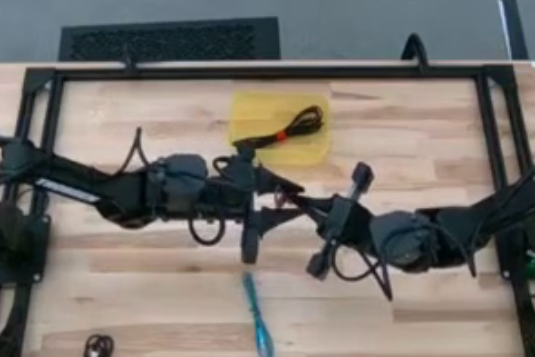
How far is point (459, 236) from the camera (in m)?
0.78
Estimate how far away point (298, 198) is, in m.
0.89
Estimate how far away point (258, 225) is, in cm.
82.0
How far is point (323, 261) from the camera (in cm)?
82.6
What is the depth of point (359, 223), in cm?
80.3
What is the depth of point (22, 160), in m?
0.69
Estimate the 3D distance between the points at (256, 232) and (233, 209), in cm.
4.8
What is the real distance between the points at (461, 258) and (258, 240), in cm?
27.7
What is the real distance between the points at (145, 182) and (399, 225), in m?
0.36
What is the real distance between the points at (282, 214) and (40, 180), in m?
0.33
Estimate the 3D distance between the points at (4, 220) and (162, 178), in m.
0.30
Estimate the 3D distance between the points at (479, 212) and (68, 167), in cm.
54.1
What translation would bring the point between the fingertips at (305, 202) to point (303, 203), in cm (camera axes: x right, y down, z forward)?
-0.2, 0.3, 0.9
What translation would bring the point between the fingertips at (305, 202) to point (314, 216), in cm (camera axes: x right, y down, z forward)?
1.3, 2.1, -0.7
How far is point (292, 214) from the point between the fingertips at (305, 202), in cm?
3.4
